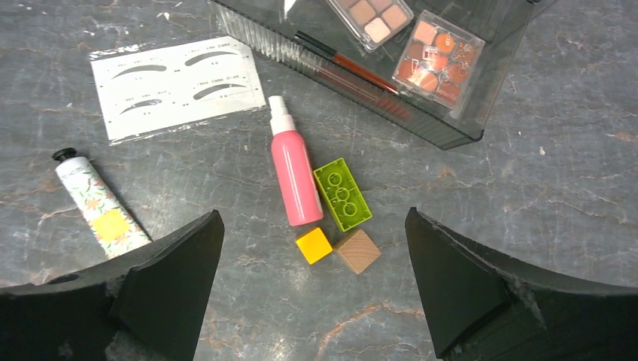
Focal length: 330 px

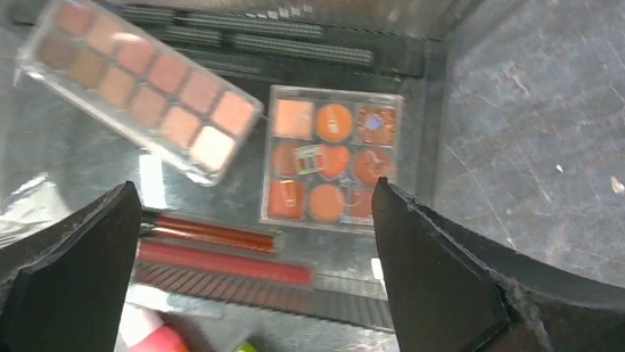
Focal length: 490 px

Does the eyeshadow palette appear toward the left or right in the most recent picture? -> left
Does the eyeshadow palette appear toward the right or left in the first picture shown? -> right
